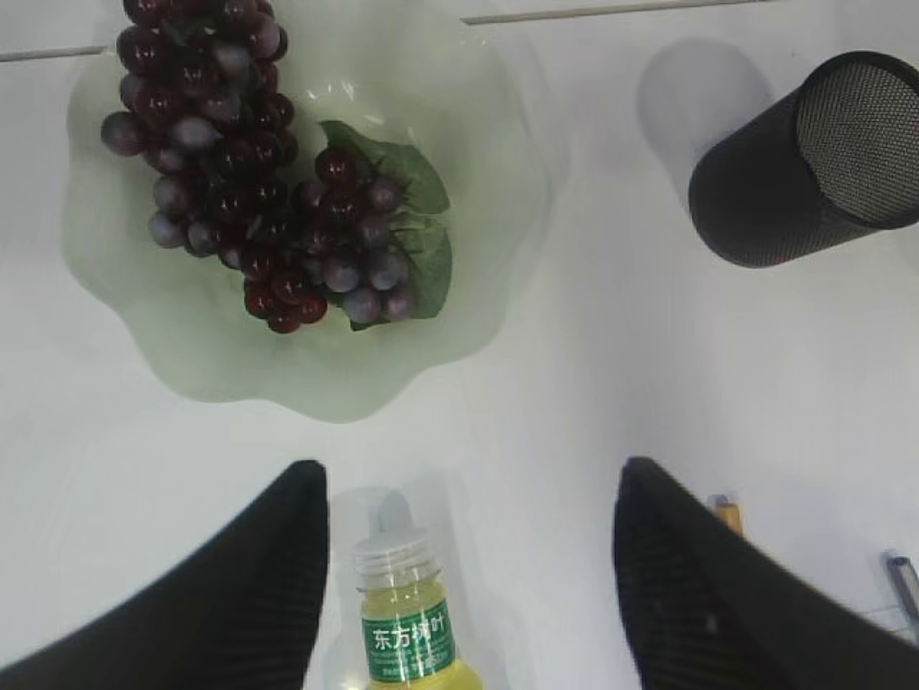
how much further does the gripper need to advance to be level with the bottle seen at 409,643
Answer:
Around 14.1 cm forward.
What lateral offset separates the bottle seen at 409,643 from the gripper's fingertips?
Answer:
Around 2.5 cm to the left.
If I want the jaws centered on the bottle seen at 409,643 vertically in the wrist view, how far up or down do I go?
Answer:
You need 17.2 cm down.
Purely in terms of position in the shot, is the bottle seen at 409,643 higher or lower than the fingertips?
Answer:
The bottle seen at 409,643 is lower in the shot.
